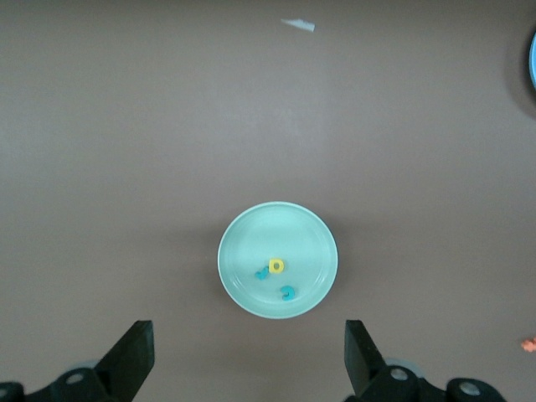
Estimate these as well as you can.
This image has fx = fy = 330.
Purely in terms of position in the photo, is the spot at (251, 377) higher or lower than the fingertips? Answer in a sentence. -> In the photo, the spot at (251, 377) appears lower than the fingertips.
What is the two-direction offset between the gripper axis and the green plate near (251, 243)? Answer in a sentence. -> The alignment correction needed for the green plate near (251, 243) in the gripper frame is 0.02 m left and 0.04 m down.
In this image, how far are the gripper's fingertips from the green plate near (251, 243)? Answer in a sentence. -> The green plate near (251, 243) lies roughly 0.39 m from the fingertips.
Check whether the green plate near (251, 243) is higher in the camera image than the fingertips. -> Yes.
